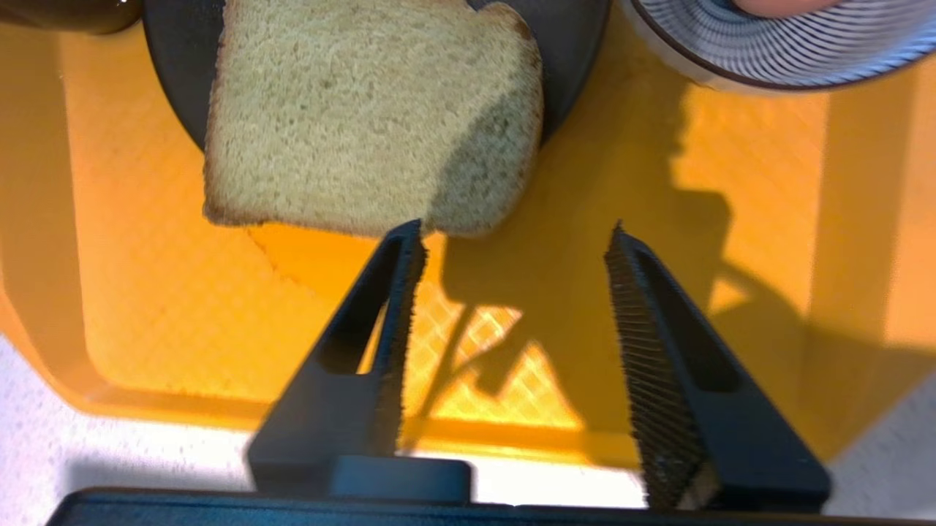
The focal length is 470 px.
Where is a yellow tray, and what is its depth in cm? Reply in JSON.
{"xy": [167, 309], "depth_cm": 24.7}
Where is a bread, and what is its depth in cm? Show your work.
Location: (375, 114)
Edge pixels: (209, 116), (541, 118)
Apparent size = √((541 − 209)² + (118 − 116)²) = 332 px
Physical size ≈ 13.7 cm
Depth = focal length × physical size / apparent size = 470 × 13.7 / 332 = 19.4 cm
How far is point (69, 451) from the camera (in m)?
0.268
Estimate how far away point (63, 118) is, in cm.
24.1
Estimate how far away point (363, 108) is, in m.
0.187
